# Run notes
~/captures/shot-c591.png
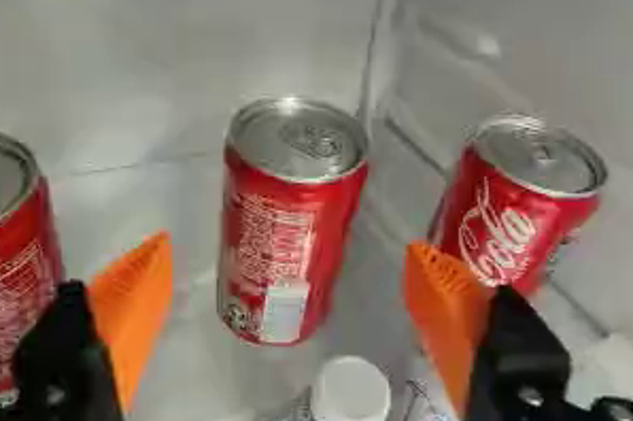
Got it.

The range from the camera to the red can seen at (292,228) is 189 millimeters.
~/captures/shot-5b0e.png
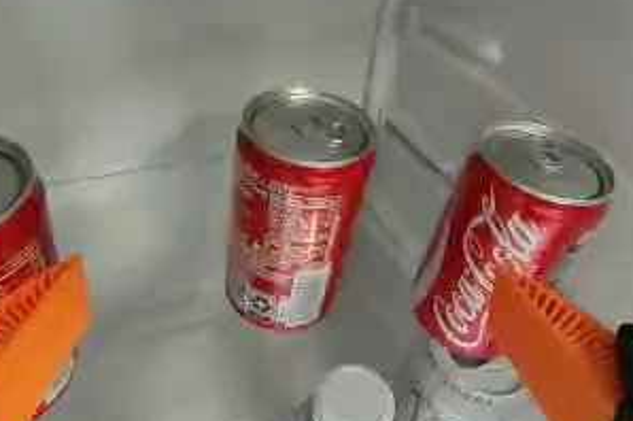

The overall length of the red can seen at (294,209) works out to 104 millimeters.
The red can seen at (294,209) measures 48 millimeters across.
